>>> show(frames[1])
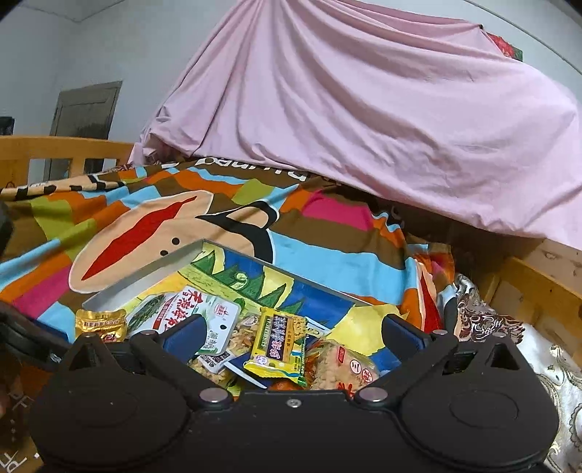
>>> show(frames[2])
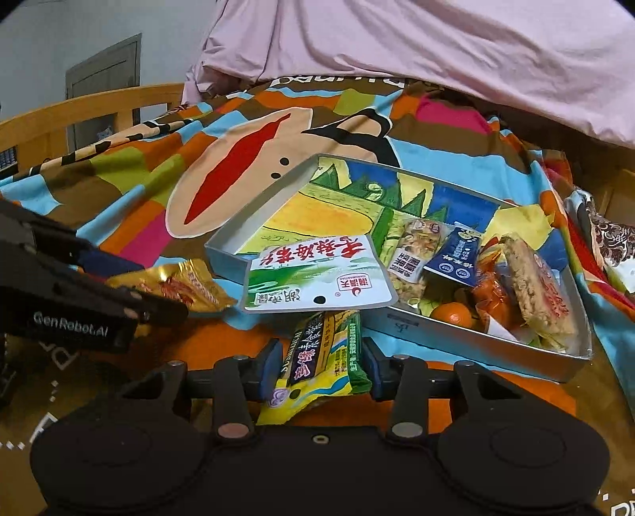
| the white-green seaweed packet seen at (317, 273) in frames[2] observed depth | 17 cm |
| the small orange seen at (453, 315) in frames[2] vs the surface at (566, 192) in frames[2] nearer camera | the small orange seen at (453, 315) in frames[2] |
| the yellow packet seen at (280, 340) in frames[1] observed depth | 26 cm |
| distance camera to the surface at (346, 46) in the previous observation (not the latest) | 62 cm |
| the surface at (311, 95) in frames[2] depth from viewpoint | 51 cm |
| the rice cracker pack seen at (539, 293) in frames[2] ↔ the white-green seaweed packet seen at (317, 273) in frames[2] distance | 18 cm |
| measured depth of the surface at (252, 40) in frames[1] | 78 cm |
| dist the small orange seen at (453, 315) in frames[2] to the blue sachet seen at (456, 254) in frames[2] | 7 cm |
